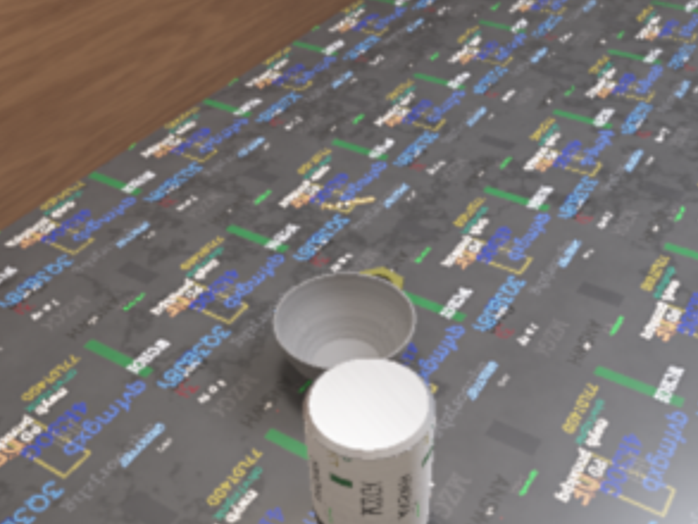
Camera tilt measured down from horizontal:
39 degrees
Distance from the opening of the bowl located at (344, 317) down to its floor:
4.7 centimetres
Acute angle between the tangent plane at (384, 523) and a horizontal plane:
90 degrees
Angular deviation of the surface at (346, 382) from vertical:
89 degrees
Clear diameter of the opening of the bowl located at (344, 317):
10.0 centimetres
